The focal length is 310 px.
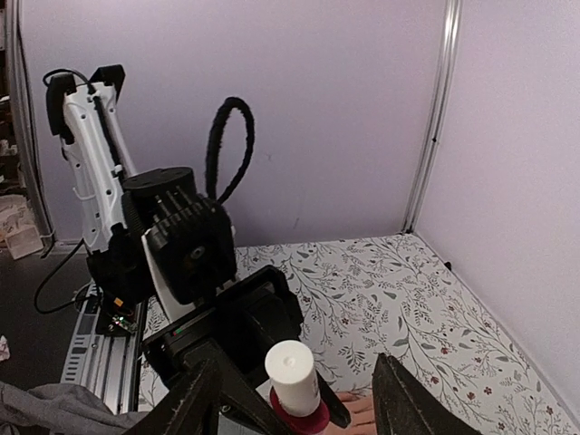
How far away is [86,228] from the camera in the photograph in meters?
0.407

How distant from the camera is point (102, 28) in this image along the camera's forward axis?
1.560ft

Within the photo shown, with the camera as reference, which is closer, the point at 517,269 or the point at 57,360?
the point at 57,360

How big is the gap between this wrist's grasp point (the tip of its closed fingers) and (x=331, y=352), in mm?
439

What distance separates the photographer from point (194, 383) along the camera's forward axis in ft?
0.248

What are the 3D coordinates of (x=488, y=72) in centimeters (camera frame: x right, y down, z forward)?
(45.3, -32.7, 55.6)

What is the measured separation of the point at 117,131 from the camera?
30.0 cm

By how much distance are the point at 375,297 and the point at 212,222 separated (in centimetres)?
56.1

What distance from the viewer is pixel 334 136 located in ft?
2.373

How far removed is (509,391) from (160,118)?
34.73 inches

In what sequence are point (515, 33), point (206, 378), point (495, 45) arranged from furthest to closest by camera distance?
point (495, 45) → point (515, 33) → point (206, 378)

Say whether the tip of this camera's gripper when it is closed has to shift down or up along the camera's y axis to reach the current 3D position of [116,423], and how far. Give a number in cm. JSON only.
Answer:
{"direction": "down", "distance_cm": 20.6}

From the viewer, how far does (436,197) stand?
790mm

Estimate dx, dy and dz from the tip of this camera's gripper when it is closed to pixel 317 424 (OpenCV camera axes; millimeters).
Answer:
(10, 38, 20)

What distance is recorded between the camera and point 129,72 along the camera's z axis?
0.539m

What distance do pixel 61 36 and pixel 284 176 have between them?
2.048 ft

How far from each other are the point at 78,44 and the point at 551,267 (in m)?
1.056

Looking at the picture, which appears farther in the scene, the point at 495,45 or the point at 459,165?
the point at 459,165

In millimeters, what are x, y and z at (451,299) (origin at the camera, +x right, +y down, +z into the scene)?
(361, 188, 614)

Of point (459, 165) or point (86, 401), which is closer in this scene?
point (86, 401)

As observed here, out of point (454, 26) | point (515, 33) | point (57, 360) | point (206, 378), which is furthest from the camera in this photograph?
point (454, 26)

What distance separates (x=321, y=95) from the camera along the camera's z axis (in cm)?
66.6

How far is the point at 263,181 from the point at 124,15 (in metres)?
0.500

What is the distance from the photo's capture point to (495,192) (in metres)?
0.587

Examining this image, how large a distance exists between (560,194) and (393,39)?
50.4 cm

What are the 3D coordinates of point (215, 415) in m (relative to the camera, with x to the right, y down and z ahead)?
(-0.025, 0.066, 0.086)

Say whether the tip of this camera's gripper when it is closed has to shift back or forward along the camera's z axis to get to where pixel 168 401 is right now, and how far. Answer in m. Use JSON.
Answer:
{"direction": "back", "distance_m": 0.028}
